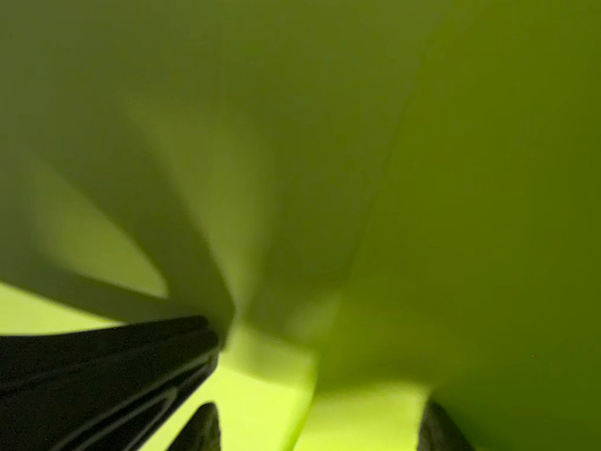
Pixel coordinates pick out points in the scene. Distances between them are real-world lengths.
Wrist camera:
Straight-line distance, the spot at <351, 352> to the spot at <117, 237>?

Approximately 2.5 inches.

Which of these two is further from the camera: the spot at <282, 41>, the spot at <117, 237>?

That's the spot at <117, 237>.

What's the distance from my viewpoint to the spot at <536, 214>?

I'd estimate 2.7 inches.

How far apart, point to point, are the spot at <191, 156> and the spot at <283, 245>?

1.1 inches or so.

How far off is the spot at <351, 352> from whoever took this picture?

3.7 inches from the camera.

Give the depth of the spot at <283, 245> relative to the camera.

Roughly 3.5 inches from the viewpoint.

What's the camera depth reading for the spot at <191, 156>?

It's about 3.4 inches away.

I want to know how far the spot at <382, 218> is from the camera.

Roughly 3.1 inches.

